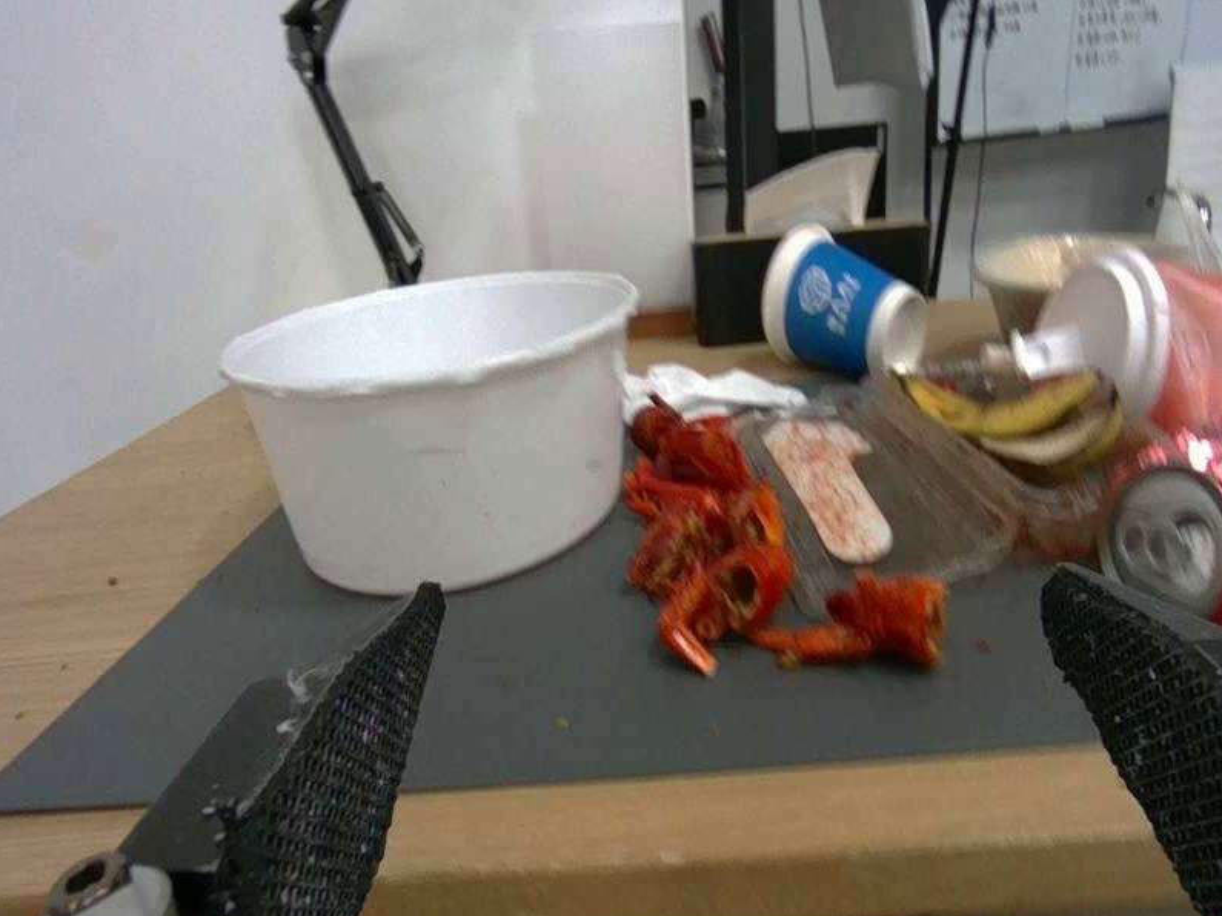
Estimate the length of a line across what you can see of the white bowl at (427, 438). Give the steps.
True size ≈ 17.3 cm
Opposite edges: (269, 463), (619, 408)
Apparent size = sqrt((619 - 269)^2 + (463 - 408)^2) = 354 px
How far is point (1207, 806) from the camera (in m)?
0.090
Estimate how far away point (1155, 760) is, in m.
0.098
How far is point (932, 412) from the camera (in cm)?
47.7
